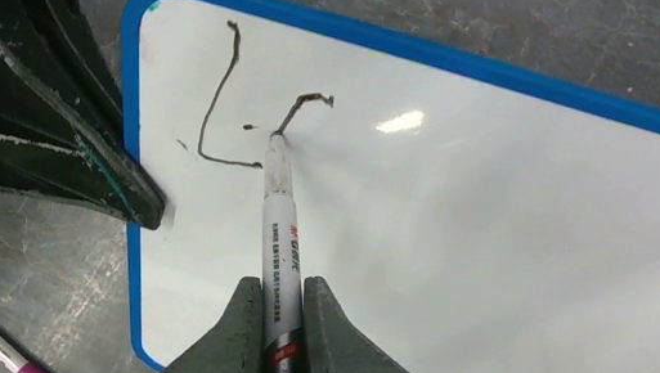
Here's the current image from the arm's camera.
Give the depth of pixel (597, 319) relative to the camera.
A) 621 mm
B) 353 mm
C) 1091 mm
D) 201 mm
D
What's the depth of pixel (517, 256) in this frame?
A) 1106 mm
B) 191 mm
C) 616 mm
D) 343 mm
B
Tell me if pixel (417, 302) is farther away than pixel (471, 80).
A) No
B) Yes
B
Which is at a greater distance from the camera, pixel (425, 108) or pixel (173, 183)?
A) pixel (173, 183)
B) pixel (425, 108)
A
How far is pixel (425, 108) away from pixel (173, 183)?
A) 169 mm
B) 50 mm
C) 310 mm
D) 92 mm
D
